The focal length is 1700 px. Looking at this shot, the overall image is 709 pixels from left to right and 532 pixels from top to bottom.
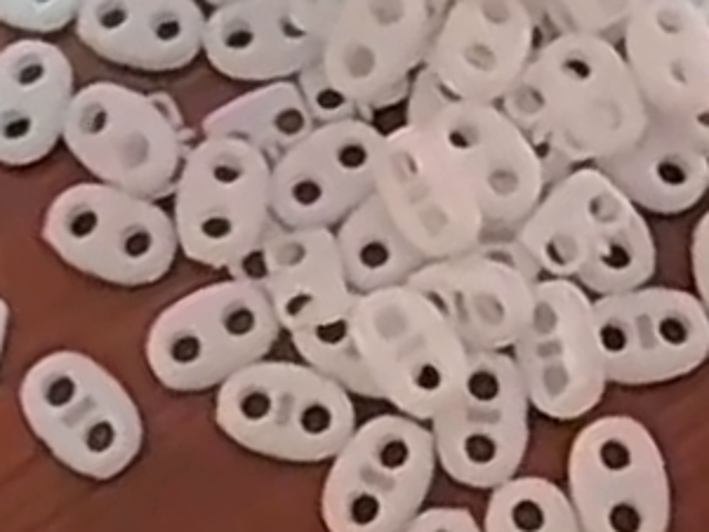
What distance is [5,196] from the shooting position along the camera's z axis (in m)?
0.297

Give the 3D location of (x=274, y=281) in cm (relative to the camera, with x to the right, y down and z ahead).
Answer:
(-1.4, 0.3, 29.1)

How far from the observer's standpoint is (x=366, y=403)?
0.940ft

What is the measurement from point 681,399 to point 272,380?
6.8 cm

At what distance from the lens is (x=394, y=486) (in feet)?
0.924

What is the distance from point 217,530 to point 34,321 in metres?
0.048

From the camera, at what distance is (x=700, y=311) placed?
29.0 cm

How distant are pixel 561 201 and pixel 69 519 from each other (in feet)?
0.323

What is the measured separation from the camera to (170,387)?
28.8cm

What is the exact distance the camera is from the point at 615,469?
0.284 m

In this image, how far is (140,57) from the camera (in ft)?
0.995

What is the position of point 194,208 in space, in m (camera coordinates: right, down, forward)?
(-0.028, -0.010, 0.292)

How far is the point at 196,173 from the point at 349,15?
0.038m

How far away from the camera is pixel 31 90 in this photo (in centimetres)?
29.9

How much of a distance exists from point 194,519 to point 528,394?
0.195ft

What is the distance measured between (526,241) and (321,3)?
55 millimetres

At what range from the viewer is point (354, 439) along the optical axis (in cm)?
28.4

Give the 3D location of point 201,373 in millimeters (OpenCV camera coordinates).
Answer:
(-26, 18, 288)
